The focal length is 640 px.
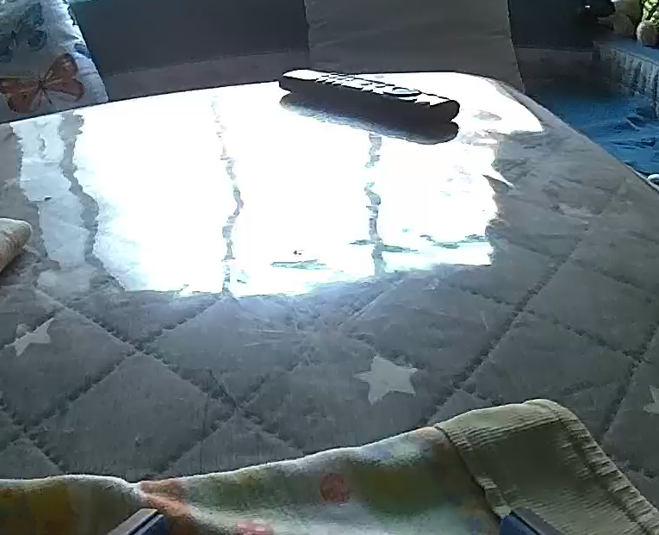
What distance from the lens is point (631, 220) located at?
13.02 inches

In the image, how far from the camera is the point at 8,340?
0.798 ft

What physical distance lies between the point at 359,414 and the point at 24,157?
383 millimetres

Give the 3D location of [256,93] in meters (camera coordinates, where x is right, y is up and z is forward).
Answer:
(-0.065, 0.158, 0.560)

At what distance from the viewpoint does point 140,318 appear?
25.4cm

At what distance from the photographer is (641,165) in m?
1.28

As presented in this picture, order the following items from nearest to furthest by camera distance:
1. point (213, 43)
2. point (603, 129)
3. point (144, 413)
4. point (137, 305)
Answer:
point (144, 413) → point (137, 305) → point (603, 129) → point (213, 43)

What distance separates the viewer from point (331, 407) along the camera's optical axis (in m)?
0.20

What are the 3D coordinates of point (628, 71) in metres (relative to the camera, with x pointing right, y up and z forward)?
(0.871, 0.611, 1.692)

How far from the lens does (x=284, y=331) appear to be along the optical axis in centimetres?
24.2

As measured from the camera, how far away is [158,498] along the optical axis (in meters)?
0.16

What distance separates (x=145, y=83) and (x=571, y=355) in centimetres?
178.1

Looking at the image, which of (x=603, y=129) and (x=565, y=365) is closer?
(x=565, y=365)

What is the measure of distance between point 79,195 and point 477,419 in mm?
294

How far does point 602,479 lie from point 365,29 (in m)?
1.73

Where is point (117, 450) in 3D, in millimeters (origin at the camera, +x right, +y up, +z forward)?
(-68, -56, 189)

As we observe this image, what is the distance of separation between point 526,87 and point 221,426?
1841mm

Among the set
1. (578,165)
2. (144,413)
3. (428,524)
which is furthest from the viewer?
(578,165)

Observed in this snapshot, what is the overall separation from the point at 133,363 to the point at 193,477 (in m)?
0.07

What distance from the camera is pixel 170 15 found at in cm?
173.4

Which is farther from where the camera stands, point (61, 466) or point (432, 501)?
point (61, 466)

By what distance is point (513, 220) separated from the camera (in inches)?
12.84

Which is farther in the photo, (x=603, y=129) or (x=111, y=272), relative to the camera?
(x=603, y=129)
